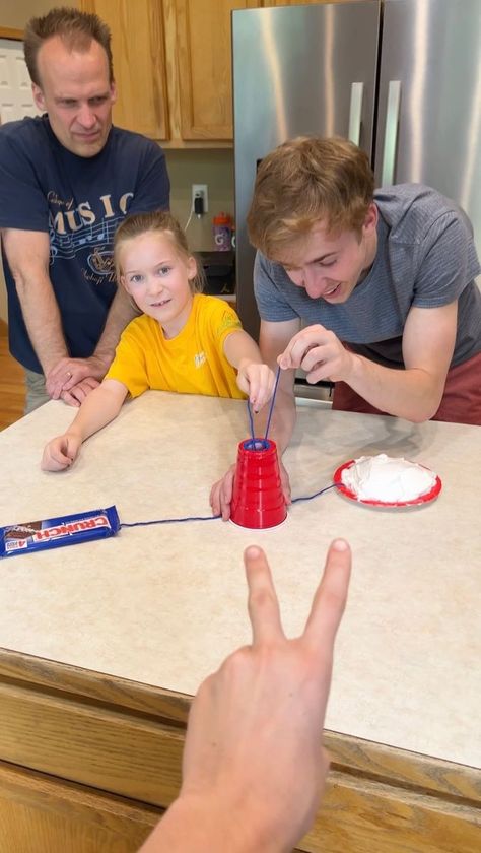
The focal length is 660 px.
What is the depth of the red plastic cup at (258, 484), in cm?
99.1
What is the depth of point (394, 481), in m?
1.032
